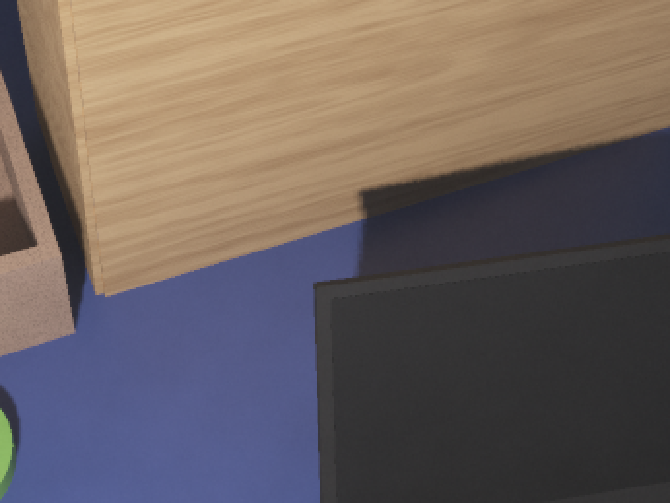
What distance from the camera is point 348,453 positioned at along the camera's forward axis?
0.814m

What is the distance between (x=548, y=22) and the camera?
0.842m

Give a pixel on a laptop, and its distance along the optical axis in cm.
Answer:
(581,498), 88.0 cm

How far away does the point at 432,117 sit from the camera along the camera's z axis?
89.3cm

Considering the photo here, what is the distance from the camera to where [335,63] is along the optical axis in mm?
783
